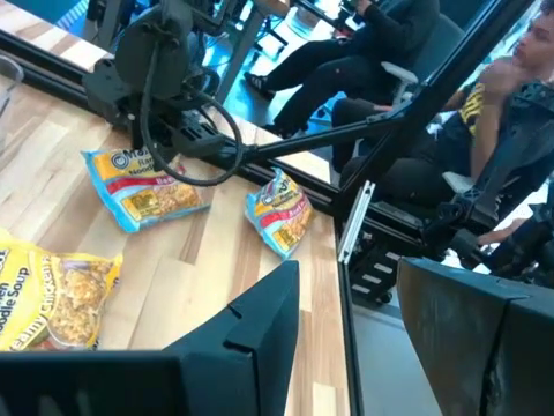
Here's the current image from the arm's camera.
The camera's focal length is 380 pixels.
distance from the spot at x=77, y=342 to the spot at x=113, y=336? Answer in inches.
2.4
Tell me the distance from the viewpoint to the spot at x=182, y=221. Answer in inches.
21.6
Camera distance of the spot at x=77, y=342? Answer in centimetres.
33.7
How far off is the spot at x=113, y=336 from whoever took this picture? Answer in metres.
0.396
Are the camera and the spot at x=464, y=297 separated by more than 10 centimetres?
No.
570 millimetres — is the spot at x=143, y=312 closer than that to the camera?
Yes.
